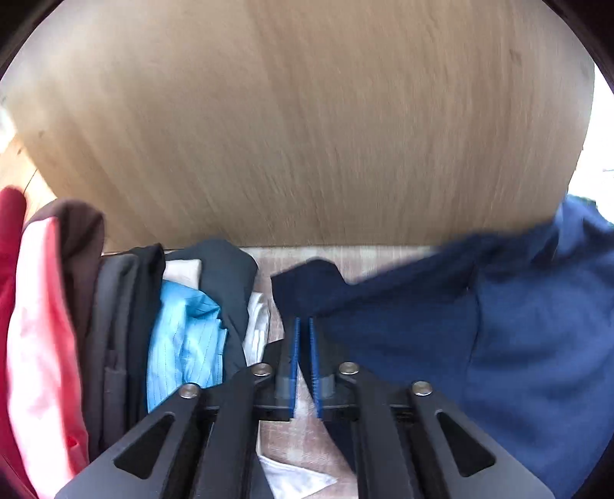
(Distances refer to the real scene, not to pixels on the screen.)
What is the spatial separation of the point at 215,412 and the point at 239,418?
14 mm

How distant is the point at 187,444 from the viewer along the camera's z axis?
0.043m

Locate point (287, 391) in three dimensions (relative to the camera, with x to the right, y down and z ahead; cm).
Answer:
(-0.6, 4.4, 6.9)

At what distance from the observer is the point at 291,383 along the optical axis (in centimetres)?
7.3

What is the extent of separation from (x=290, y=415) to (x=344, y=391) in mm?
20

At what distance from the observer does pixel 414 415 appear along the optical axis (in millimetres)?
55

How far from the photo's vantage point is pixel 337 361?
0.083 m

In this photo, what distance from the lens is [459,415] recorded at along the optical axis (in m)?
0.047

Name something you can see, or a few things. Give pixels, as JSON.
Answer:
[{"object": "wooden panel", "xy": [307, 126]}]

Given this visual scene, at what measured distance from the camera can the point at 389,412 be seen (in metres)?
0.053

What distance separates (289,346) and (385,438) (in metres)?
0.056

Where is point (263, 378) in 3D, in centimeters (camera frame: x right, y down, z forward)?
(-1.4, 4.1, 7.2)

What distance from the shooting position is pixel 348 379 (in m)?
0.071

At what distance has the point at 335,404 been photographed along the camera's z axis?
64 mm

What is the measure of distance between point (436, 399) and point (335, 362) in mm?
40
